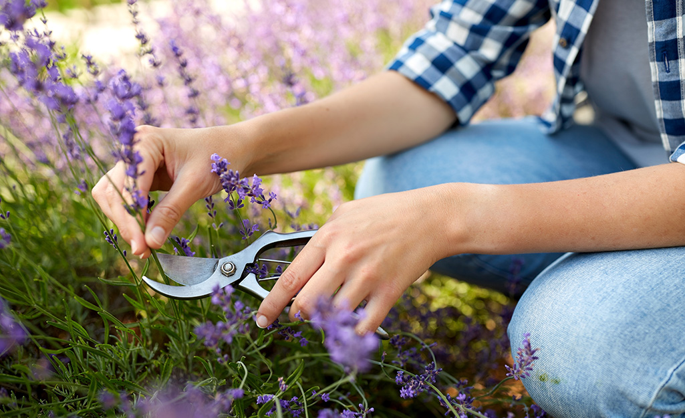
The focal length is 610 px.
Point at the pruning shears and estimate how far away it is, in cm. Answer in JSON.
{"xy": [226, 271], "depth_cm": 47.4}
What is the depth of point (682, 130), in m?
0.52
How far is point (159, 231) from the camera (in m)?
0.42
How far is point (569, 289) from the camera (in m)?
0.49
